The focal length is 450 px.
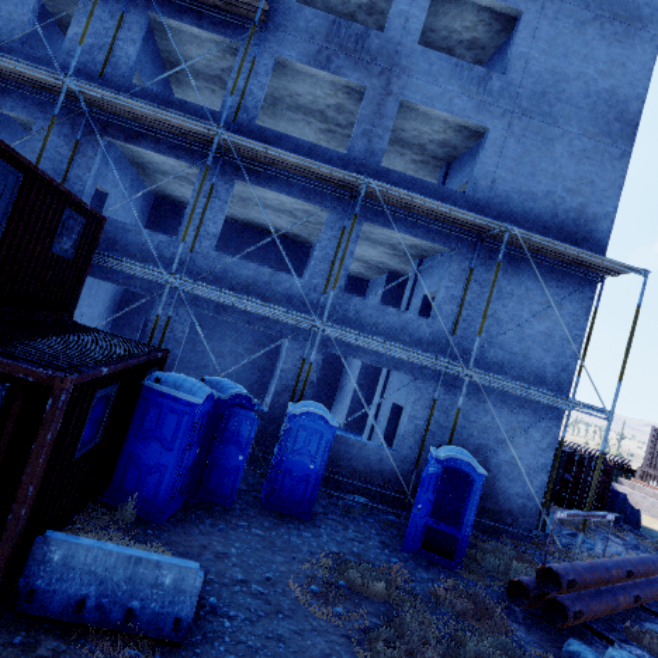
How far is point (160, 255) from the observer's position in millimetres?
12425

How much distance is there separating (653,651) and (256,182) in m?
13.8

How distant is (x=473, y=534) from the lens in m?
12.2

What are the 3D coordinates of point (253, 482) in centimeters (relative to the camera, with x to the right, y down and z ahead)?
(-196, 386, 1148)

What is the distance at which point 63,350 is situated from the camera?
622 cm

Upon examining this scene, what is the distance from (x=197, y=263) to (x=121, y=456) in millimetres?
6317

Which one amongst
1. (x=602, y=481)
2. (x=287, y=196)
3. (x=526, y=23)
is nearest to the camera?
(x=287, y=196)

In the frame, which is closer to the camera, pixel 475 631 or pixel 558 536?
pixel 475 631

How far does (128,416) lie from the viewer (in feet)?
27.5

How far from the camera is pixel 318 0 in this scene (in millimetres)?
16319

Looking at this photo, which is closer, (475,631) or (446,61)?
(475,631)

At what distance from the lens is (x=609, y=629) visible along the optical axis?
10312 mm

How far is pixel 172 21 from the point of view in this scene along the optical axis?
1251 cm

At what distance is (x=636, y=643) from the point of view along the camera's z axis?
10.0 metres

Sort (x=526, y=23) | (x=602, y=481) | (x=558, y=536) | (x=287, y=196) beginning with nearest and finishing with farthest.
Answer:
(x=287, y=196) < (x=526, y=23) < (x=558, y=536) < (x=602, y=481)

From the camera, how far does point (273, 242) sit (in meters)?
20.9

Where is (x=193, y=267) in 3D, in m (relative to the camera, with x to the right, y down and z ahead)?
(-3.97, -1.78, 12.59)

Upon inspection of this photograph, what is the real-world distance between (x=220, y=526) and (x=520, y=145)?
13599 millimetres

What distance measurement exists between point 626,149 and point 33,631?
18.4 metres

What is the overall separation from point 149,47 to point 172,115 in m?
5.57

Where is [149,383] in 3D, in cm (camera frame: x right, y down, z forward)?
(-328, 97, 792)

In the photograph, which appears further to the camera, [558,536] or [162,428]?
[558,536]

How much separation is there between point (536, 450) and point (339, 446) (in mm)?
5936
